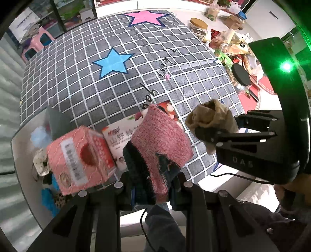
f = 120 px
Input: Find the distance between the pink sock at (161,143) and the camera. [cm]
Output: 8.2 centimetres
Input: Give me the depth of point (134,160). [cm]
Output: 8.1 centimetres
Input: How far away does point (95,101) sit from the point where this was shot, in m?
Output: 0.273 metres
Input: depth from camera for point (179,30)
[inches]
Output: 12.8 inches
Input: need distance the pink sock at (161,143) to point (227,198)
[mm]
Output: 59 millimetres
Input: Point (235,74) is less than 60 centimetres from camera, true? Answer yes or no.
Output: yes
